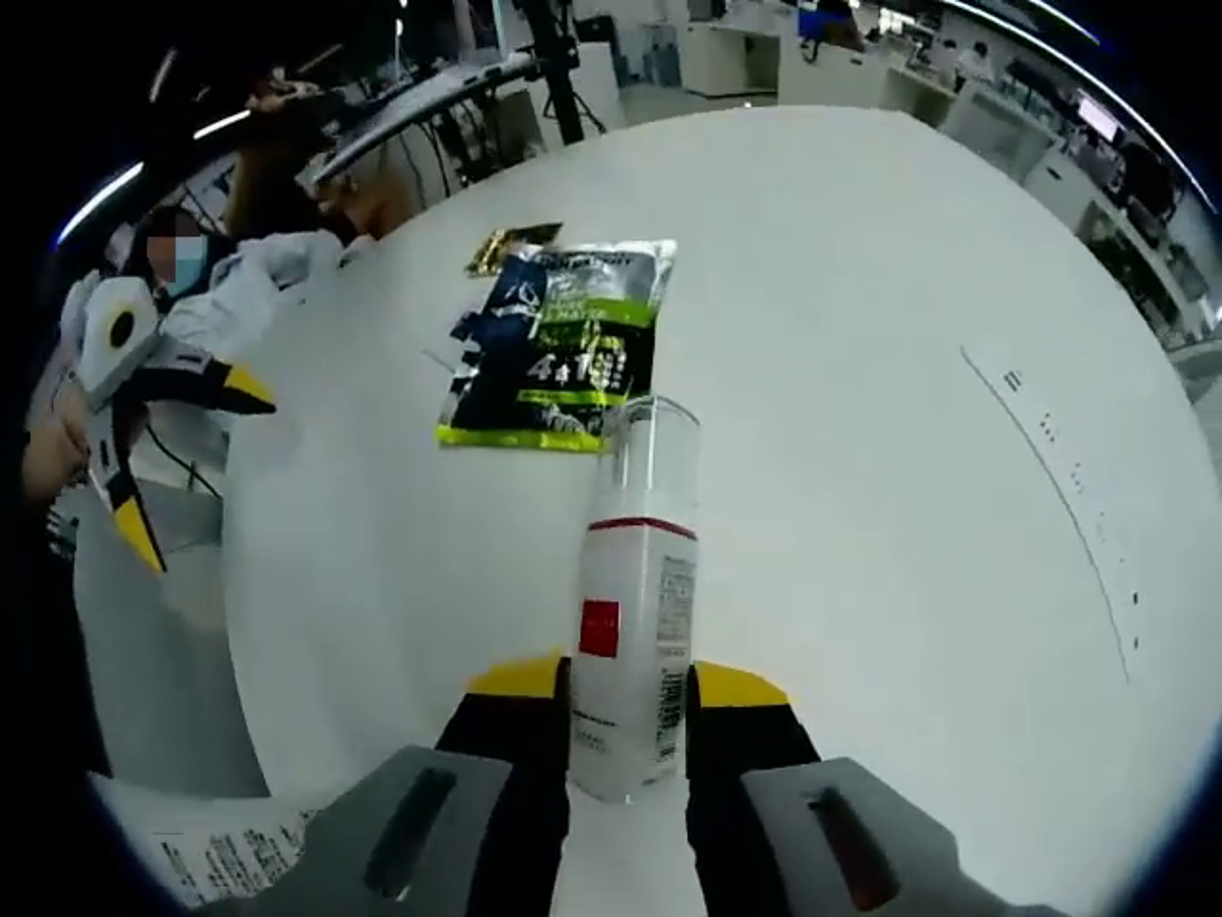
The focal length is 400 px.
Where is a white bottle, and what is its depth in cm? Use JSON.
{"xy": [627, 639], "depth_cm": 9.4}
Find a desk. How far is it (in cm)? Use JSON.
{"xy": [917, 574], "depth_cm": 14.8}
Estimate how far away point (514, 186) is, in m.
0.323
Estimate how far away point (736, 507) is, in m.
0.172
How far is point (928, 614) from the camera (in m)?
0.140
